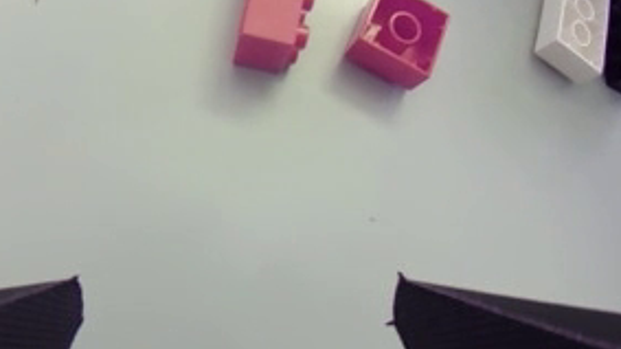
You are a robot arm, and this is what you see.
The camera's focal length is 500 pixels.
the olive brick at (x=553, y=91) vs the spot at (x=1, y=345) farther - not in this picture
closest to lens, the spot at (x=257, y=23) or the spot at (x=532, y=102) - the spot at (x=257, y=23)
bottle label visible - 0
